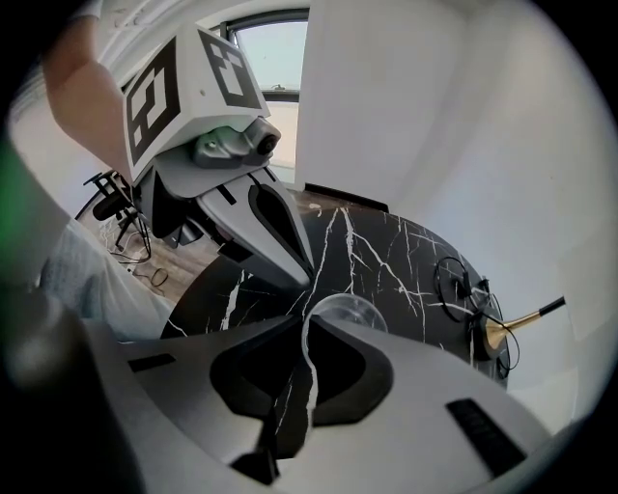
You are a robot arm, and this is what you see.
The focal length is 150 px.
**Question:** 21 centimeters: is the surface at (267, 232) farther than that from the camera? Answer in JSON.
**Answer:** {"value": false}

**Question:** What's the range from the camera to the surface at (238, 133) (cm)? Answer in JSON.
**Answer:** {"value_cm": 7.9}

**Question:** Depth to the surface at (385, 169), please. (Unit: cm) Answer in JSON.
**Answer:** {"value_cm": 116.6}

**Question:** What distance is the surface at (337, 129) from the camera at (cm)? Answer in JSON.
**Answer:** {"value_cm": 101.7}

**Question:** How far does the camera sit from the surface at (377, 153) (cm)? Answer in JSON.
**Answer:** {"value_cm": 108.7}

